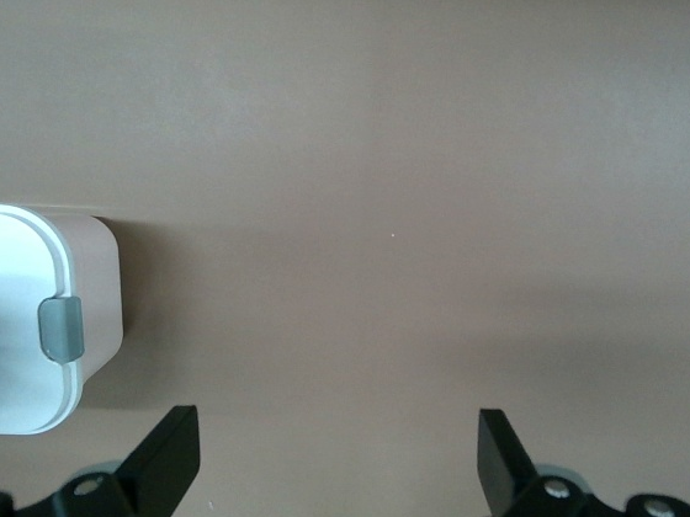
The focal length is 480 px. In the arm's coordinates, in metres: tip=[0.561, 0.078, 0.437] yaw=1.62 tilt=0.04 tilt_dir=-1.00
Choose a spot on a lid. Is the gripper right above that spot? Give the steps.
Lid: at (31, 347)
Going straight down, the gripper lands at: (374, 248)
Offset right in the image ≈ -0.333 m
Offset up in the image ≈ -0.072 m
Image right, in the arm's axes = (cos(yaw), sin(yaw)) = (cos(1.62), sin(1.62)) = (-0.049, 0.999)
Image up, in the arm's axes = (-sin(yaw), cos(yaw)) = (-0.999, -0.049)
Move = offset right · image right + offset up · image up = -0.333 · (-0.049, 0.999) + (-0.072) · (-0.999, -0.049) = (0.088, -0.329) m
Goal = tip + move = (0.561, 0.078) + (0.088, -0.329) = (0.649, -0.251) m
Distance to move = √(0.088² + (-0.329)²) = 0.341 m
Lined up (within 0.02 m)? 0.341 ≥ 0.02, so no
